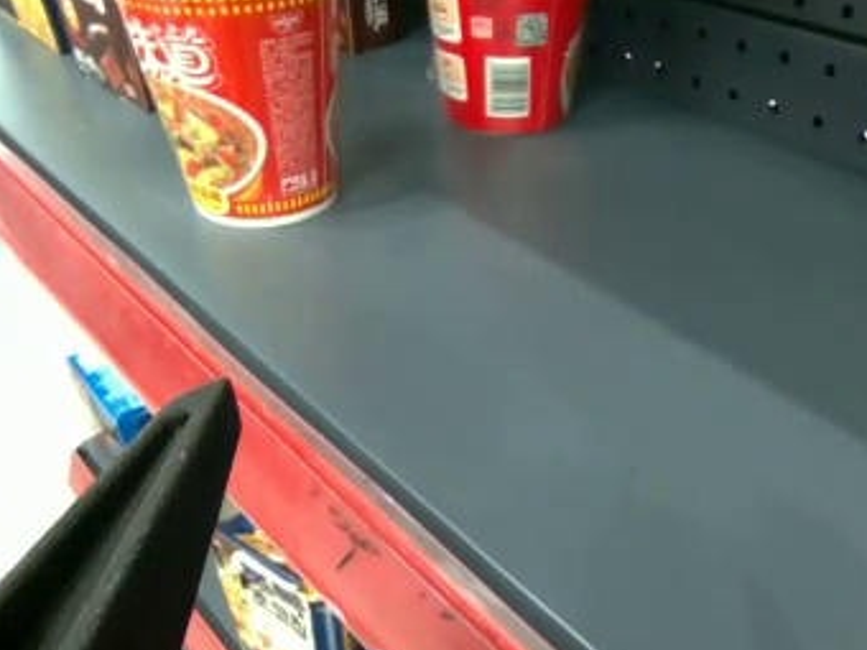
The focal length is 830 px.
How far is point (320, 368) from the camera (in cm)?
31.0
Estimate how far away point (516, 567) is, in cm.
24.7
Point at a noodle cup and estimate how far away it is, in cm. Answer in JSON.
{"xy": [233, 39], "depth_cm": 30.1}
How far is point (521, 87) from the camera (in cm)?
42.1
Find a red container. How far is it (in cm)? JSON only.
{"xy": [503, 19], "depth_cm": 38.9}
